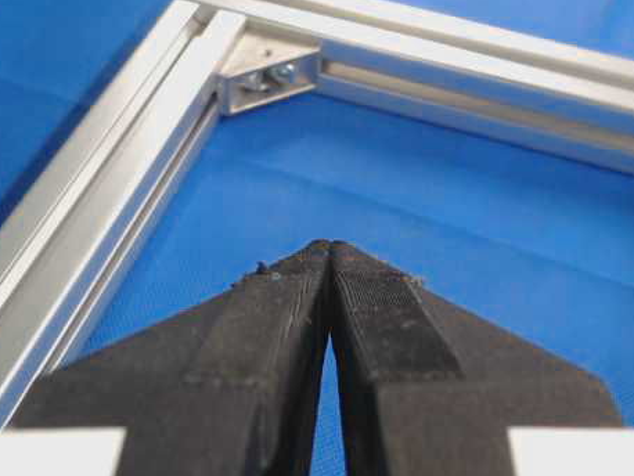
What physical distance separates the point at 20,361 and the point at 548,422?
0.186 meters

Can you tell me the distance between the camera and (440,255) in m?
0.294

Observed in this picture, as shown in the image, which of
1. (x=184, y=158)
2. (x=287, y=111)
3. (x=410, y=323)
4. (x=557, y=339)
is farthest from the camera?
(x=287, y=111)

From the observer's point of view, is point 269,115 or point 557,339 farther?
point 269,115

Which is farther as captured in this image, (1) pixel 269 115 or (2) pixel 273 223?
(1) pixel 269 115

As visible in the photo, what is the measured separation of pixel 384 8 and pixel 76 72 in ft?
0.399

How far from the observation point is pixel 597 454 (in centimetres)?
6.9

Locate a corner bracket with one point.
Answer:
[266,71]

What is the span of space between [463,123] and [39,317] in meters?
0.171

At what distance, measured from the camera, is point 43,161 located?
311mm

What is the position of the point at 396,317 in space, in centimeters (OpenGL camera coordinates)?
(0.9, -0.9, -10.2)

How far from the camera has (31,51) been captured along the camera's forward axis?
0.350m

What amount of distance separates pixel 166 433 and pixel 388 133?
26.9 centimetres

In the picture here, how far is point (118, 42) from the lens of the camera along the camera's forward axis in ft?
1.170

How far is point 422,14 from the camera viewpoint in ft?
1.097

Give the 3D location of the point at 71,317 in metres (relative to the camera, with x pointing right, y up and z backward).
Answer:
(-0.071, -0.023, -0.255)

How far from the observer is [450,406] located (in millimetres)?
75

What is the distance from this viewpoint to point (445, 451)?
0.069 m
